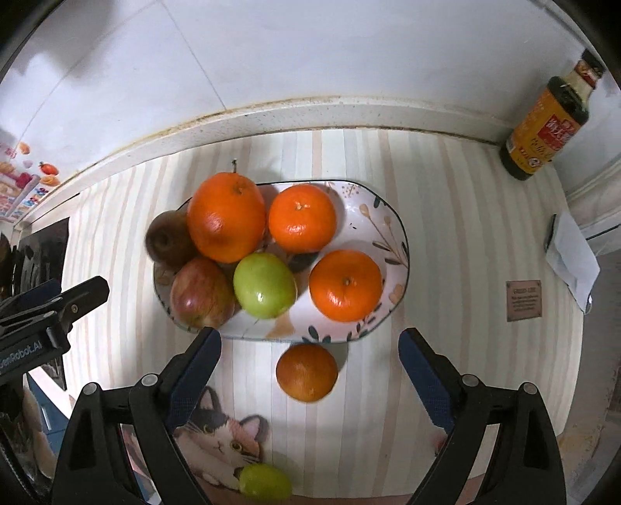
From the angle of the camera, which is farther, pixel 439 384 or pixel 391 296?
pixel 391 296

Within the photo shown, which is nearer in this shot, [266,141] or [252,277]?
[252,277]

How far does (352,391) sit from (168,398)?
0.20 m

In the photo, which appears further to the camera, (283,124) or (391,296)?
(283,124)

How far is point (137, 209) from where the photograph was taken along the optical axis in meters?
0.30

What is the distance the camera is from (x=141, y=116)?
225 millimetres

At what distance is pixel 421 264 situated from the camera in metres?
0.23

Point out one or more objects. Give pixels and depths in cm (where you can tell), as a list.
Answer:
- striped mat [446,217]: 24.0 cm
- sauce bottle [543,116]

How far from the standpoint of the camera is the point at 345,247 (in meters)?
0.24

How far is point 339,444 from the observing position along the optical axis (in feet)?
0.68

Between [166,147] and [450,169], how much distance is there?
40.5cm

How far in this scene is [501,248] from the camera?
0.734ft

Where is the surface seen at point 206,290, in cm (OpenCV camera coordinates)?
(-8.7, 2.3, 19.1)

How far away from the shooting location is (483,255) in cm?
22.6

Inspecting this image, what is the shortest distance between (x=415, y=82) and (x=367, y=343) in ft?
0.97

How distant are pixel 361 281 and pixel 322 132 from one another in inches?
8.18

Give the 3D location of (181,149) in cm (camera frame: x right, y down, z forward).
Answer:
(-19.7, -17.7, 30.3)

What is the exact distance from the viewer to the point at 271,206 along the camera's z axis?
0.697 ft
